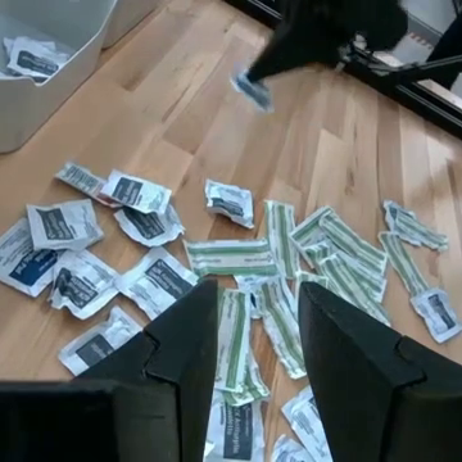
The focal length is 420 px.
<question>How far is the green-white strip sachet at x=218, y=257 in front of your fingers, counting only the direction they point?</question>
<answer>236 millimetres</answer>
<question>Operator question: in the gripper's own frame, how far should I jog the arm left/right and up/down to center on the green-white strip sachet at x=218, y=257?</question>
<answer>Left: 17 millimetres and down: 87 millimetres</answer>
